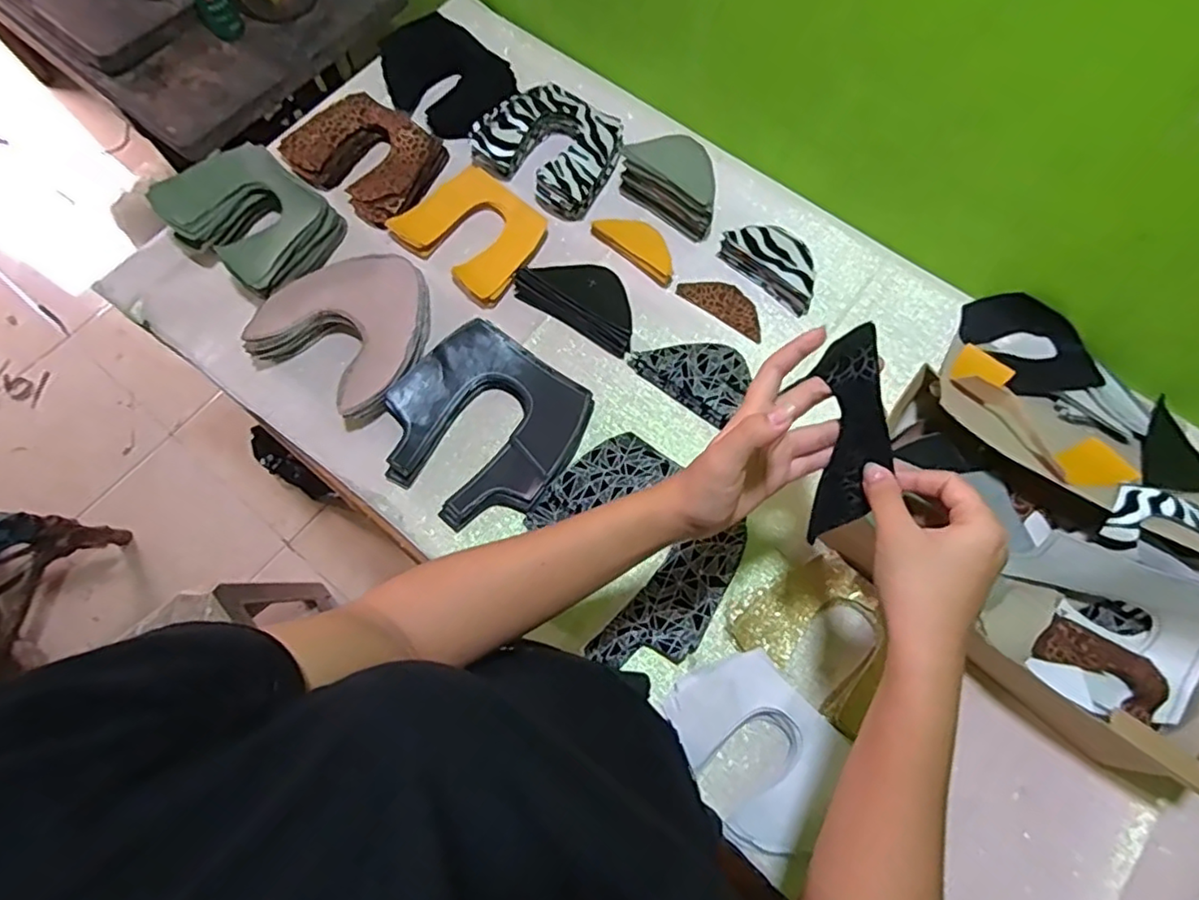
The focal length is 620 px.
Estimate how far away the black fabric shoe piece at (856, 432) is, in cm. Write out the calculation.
Edge pixels: (847, 332), (851, 523)
Physical size ≈ 12.2 cm
Apparent size = √((851 − 847)² + (523 − 332)²) = 191 px
Distance from the camera = focal length × physical size ÷ apparent size = 620 × 12.2 ÷ 191 = 39.6 cm
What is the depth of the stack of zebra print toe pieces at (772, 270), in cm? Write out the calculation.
Edge pixels: (723, 233), (812, 298)
Physical size ≈ 12.2 cm
Apparent size = √((812 − 723)² + (298 − 233)²) = 110 px
Distance from the camera = focal length × physical size ÷ apparent size = 620 × 12.2 ÷ 110 = 68.8 cm
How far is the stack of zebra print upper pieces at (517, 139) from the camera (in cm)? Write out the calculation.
Edge pixels: (485, 113), (601, 190)
Physical size ≈ 16.4 cm
Apparent size = √((601 − 485)² + (190 − 113)²) = 139 px
Distance from the camera = focal length × physical size ÷ apparent size = 620 × 16.4 ÷ 139 = 73.2 cm
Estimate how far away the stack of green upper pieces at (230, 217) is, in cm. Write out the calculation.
Edge pixels: (189, 168), (313, 271)
Physical size ≈ 18.1 cm
Apparent size = √((313 − 189)² + (271 − 168)²) = 161 px
Distance from the camera = focal length × physical size ÷ apparent size = 620 × 18.1 ÷ 161 = 69.7 cm
